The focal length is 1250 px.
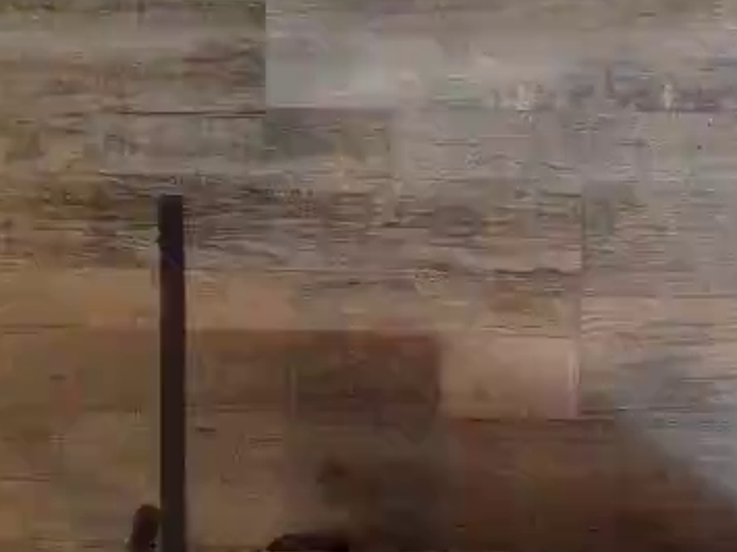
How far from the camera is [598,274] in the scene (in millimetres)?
949

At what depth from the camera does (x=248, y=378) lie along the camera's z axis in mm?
982

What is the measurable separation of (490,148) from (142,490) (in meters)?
0.38

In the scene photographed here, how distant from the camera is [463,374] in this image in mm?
959

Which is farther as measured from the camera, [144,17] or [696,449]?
[144,17]

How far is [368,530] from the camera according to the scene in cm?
96.4

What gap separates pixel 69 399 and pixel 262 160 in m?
0.24

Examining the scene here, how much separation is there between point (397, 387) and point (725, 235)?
27.8cm

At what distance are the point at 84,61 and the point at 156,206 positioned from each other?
125 mm

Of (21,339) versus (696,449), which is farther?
(21,339)

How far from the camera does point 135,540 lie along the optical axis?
0.99m

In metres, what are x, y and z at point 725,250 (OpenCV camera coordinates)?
(0.273, -0.020, 0.937)

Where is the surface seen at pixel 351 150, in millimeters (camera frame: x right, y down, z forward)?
(-13, -97, 978)

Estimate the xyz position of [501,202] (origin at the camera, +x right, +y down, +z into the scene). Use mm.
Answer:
(102, -57, 961)

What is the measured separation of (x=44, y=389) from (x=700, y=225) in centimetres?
52.2

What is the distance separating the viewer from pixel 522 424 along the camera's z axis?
3.123ft

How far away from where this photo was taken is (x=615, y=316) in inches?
37.24

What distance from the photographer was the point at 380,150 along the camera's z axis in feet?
3.20

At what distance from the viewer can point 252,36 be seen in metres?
0.99

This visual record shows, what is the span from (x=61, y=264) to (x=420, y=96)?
307 millimetres
